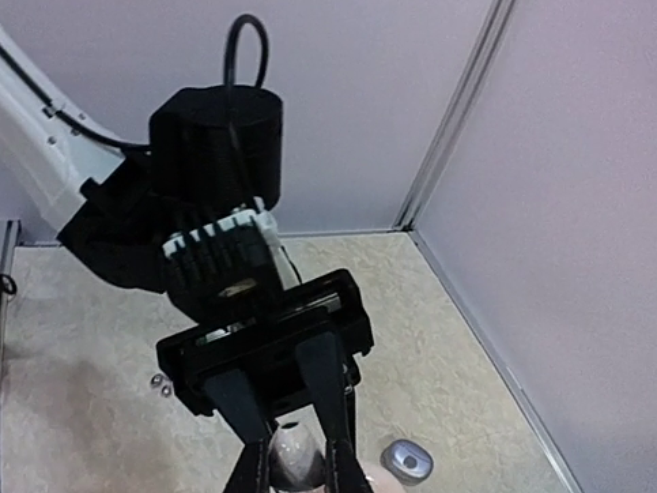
Figure out whether pixel <189, 352> or pixel <26, 451> is nearer the camera.
Pixel <189, 352>
Tell me the distance from the camera to pixel <133, 383>.
Approx. 20.1 inches
the depth at pixel <618, 151>?
Approx. 20.9 inches
